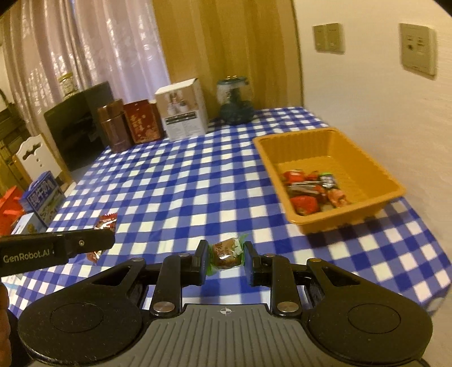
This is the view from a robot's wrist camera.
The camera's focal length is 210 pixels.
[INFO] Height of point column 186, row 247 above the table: 0.000 metres.
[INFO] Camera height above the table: 0.265 metres.
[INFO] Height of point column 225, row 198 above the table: 0.000 metres.
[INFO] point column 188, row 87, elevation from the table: 0.175 metres.
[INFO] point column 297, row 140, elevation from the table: 0.047 metres.
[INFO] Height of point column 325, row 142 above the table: 0.035 metres.
